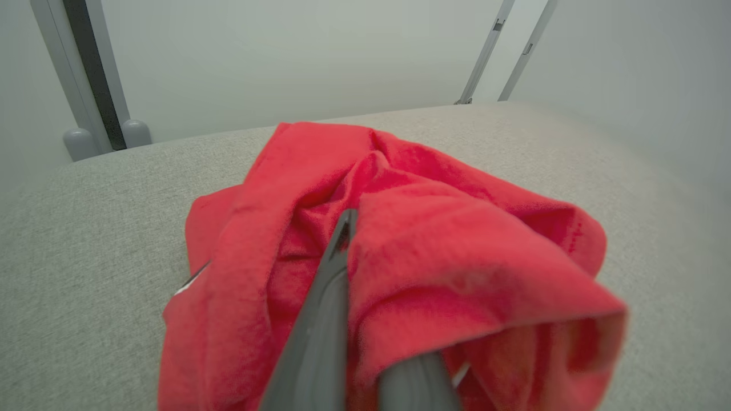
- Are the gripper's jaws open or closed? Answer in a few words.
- Partly open
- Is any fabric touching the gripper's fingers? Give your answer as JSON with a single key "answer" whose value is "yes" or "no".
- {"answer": "yes"}
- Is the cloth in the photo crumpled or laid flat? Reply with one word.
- Crumpled
- How far off is the spot @ (x=85, y=228) from whoever took this picture, in inches?
- About 6.9 inches
